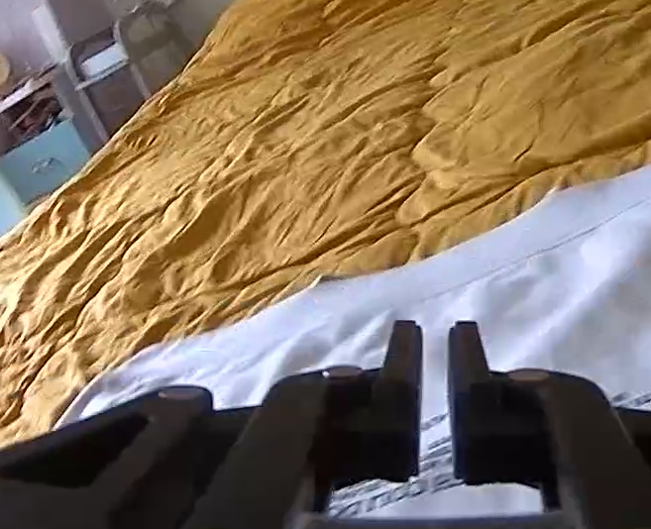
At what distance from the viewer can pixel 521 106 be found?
612mm

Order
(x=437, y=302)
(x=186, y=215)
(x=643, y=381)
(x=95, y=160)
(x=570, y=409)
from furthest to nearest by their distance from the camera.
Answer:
(x=95, y=160) > (x=186, y=215) > (x=437, y=302) > (x=643, y=381) > (x=570, y=409)

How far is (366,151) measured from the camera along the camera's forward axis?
0.716 meters

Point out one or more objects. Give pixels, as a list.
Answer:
- quilt (643, 11)

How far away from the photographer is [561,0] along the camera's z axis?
1.035 metres

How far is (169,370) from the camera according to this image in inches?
18.94

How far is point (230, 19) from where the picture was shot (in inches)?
70.76

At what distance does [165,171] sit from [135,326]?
56.1 centimetres

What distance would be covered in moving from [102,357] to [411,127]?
0.368 meters

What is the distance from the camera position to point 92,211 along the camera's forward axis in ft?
3.677

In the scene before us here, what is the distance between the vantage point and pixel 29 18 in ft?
7.418

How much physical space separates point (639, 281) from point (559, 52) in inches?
17.21

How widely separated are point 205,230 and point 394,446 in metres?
0.657

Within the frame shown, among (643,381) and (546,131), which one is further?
(546,131)

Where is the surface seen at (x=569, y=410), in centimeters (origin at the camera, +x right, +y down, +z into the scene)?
(2.9, 1.8, 8.6)

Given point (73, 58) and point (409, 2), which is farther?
point (73, 58)

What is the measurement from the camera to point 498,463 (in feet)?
0.305

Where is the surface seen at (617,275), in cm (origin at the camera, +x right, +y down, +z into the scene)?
(12.7, 0.7, 30.8)
